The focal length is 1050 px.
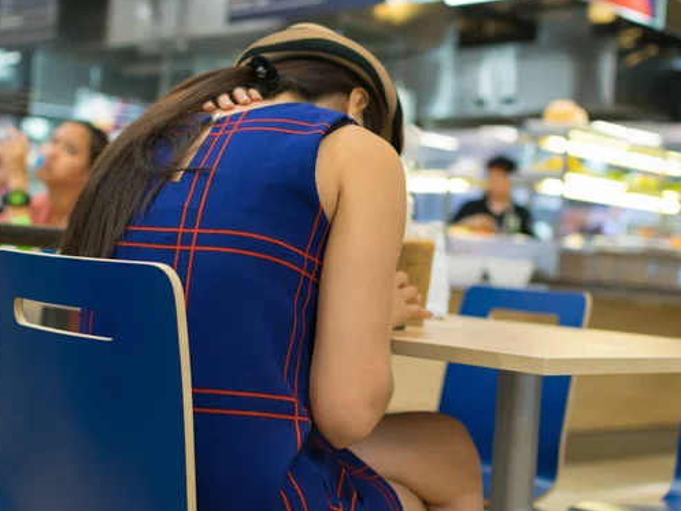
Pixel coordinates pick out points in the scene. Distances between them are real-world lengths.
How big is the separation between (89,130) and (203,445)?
3.04 m

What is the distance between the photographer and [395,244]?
1357 millimetres

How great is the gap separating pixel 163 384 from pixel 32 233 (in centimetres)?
159

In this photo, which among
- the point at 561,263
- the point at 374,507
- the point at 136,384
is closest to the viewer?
the point at 136,384

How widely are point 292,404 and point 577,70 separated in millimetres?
7581

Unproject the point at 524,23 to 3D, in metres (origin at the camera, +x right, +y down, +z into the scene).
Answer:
(1.43, -1.80, 8.21)

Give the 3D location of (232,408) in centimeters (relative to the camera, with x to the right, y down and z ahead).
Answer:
(-13, 18, 126)

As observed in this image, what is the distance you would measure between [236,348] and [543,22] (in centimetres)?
756

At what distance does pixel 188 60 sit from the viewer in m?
8.33

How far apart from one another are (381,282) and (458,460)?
1.28 ft

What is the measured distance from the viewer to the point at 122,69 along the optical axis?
8507 mm

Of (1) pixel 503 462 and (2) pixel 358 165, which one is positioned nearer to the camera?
(2) pixel 358 165

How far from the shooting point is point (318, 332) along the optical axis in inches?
52.8

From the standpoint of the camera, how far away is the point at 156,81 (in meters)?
8.39

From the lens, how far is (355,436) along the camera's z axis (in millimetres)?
1338

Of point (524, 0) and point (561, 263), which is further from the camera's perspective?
point (524, 0)

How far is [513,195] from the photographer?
27.8ft

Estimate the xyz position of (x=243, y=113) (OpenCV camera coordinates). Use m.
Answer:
(-0.13, -0.19, 1.41)

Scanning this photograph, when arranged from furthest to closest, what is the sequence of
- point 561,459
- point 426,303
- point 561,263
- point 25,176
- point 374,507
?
1. point 561,263
2. point 25,176
3. point 561,459
4. point 426,303
5. point 374,507

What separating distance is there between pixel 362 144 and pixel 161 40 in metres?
7.30

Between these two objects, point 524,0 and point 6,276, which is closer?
point 6,276

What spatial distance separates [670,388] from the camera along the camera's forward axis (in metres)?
5.22

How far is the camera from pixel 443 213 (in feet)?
27.7
